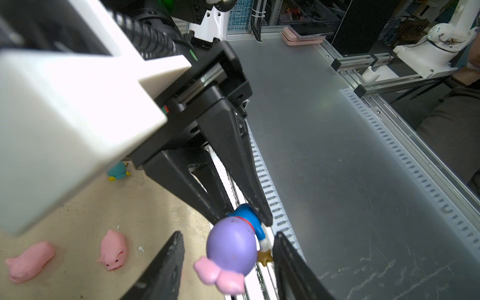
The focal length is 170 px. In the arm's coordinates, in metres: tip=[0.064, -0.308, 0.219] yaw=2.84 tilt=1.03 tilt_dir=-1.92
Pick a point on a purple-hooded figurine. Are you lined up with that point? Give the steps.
Purple-hooded figurine: at (222, 269)
Going straight down, the gripper lands at: (229, 241)
Error right in the image ≈ -0.004 m
Error up in the image ≈ -0.012 m
Image right, in the arm's axes = (cos(yaw), sin(yaw)) = (cos(2.84), sin(2.84)) = (-0.955, 0.297)
Image up, in the arm's axes = (-sin(yaw), cos(yaw)) = (-0.297, -0.955)
Move = error right * image right + error up * image up = -0.004 * (-0.955, 0.297) + (-0.012) * (-0.297, -0.955) = (0.007, 0.010) m
Goal = tip + move = (0.064, -0.308) + (0.007, 0.010) = (0.071, -0.298) m
Length of the move = sqrt(0.007^2 + 0.010^2) = 0.012 m
Lined up (within 0.02 m)? 0.012 < 0.02, so yes
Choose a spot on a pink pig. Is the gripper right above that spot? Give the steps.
Pink pig: at (112, 246)
Going straight down, the gripper lands at: (229, 241)
Error right in the image ≈ -0.152 m
Error up in the image ≈ 0.008 m, ignoring height (the point only appears below the landing spot because of the viewpoint)
Image right, in the arm's axes = (cos(yaw), sin(yaw)) = (cos(2.84), sin(2.84)) = (-0.955, 0.297)
Image up, in the arm's axes = (-sin(yaw), cos(yaw)) = (-0.297, -0.955)
Move = error right * image right + error up * image up = -0.152 * (-0.955, 0.297) + 0.008 * (-0.297, -0.955) = (0.143, -0.053) m
Goal = tip + move = (0.064, -0.308) + (0.143, -0.053) = (0.207, -0.361) m
Length of the move = sqrt(0.143^2 + (-0.053)^2) = 0.153 m
Lined up (within 0.02 m)? 0.153 >= 0.02, so no
